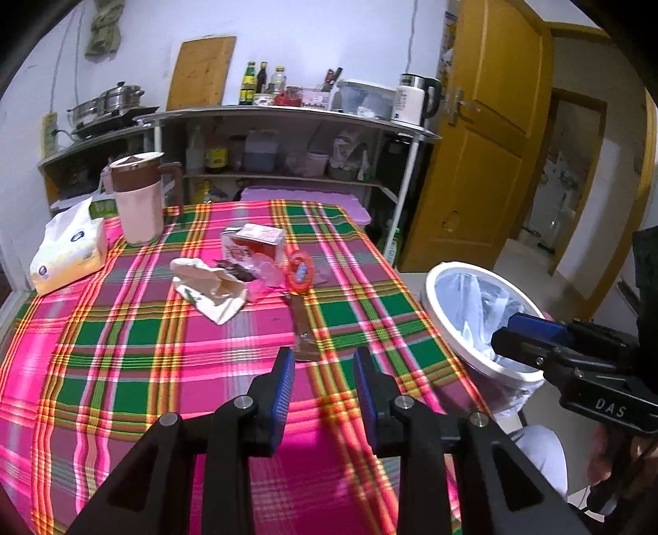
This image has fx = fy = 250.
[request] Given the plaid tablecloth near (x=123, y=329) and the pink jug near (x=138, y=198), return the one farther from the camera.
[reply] pink jug
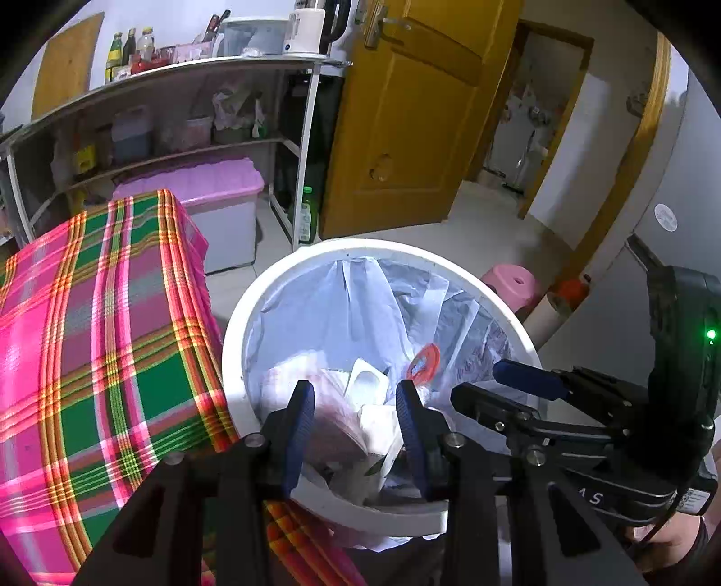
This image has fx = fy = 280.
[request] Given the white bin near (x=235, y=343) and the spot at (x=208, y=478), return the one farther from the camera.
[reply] white bin near (x=235, y=343)
